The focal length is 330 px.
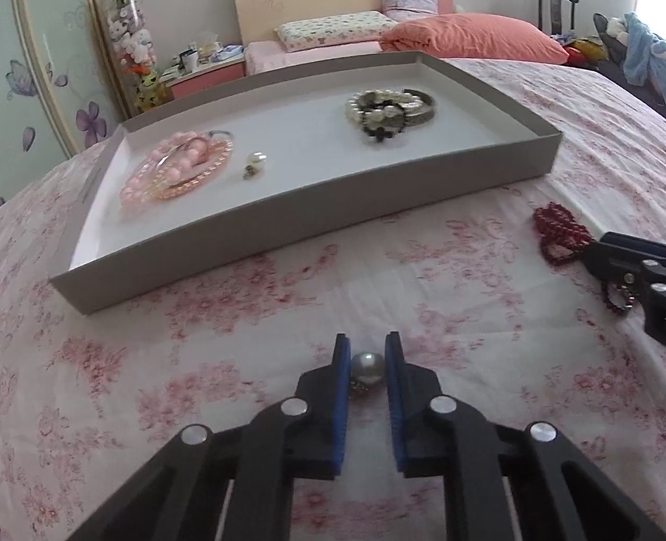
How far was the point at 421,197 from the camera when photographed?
0.168 m

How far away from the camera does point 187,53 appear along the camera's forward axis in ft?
4.913

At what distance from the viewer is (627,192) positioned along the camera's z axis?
0.171 m

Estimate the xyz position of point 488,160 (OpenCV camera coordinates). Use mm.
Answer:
(85, -61, 160)

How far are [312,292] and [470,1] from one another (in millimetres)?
2818

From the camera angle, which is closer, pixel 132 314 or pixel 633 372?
pixel 633 372

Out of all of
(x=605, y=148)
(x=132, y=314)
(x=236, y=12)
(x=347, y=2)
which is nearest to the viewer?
(x=132, y=314)

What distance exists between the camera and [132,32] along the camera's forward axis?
4.012 ft

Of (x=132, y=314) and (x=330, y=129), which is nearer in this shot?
(x=132, y=314)

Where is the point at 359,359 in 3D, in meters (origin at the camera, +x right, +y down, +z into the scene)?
(0.010, 0.033, 0.120)

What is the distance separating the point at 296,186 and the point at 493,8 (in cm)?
291.9

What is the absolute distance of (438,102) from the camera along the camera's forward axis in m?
0.261

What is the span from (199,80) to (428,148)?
181.4 centimetres

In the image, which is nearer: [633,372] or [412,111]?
[633,372]

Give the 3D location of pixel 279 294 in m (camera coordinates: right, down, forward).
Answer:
(-0.025, 0.011, 0.152)

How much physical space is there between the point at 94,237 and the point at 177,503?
208 millimetres

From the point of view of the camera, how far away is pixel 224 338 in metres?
0.139

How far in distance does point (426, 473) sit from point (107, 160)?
305mm

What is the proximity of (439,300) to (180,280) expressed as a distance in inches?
5.20

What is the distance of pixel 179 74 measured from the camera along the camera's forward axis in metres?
1.467

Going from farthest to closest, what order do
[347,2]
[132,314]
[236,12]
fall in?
[347,2]
[236,12]
[132,314]

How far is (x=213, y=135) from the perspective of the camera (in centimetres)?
25.7

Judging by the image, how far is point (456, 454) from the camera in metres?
0.059
